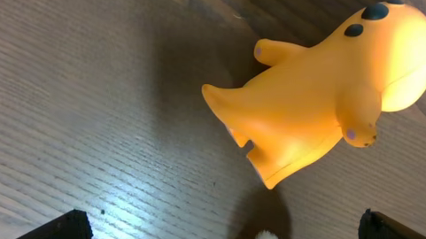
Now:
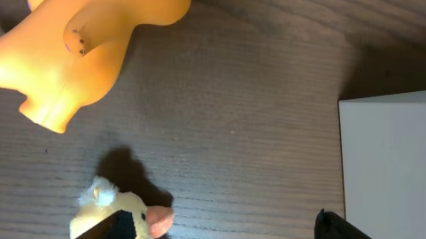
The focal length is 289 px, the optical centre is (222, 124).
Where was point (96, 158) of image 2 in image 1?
[253, 205]
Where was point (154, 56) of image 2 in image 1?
hidden
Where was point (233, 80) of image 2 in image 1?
[399, 171]
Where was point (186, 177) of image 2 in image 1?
out of view
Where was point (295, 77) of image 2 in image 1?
out of view
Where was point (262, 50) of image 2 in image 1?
out of view
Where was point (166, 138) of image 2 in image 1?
[321, 206]
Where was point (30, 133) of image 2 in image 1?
[207, 162]
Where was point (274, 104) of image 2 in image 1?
out of view
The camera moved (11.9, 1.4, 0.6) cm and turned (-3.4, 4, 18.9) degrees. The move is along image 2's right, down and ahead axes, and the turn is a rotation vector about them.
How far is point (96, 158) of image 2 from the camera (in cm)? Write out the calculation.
Same point in image 1: (253, 205)
Lens distortion: small
Corrected for the turn = (253, 205) rotated by (3.4, -4, -18.9) degrees = (254, 176)
Disparity in x = 254 - 96 = 158 px
Pixels from centre = 254 - 222 = 32 px
Depth = (focal length * move right - pixels from centre * move ahead) / disparity = (289 * 11.9 - 32 * 0.6) / 158 = (3439.1 - 19.2) / 158 = 3419.9 / 158 = 21.6 cm
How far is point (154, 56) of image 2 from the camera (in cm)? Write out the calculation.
Same point in image 1: hidden, so can't triangulate
Depth: about 21.7 cm
